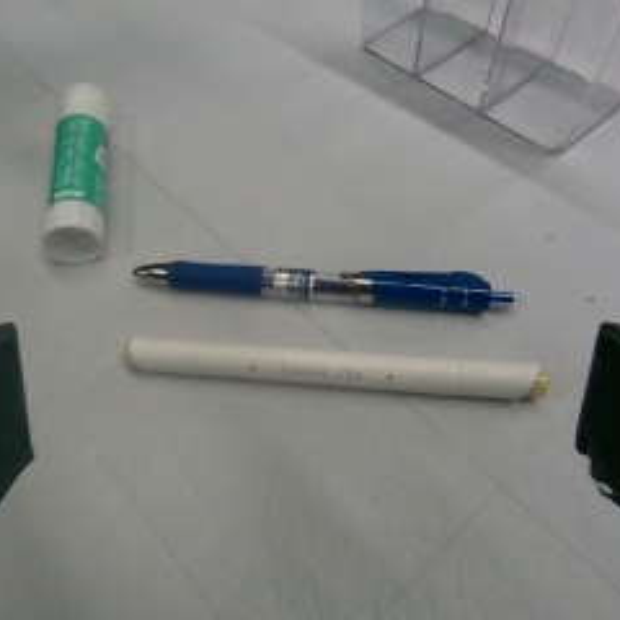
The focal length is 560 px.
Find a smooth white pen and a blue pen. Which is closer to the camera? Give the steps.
Smooth white pen: at (334, 370), depth ≈ 19.4 cm
Blue pen: at (329, 285), depth ≈ 21.7 cm
Compare the depths: 19.4 < 21.7
Closer to the camera: smooth white pen
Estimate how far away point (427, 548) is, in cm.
16.9
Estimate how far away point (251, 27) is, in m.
0.333
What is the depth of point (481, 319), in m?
0.210
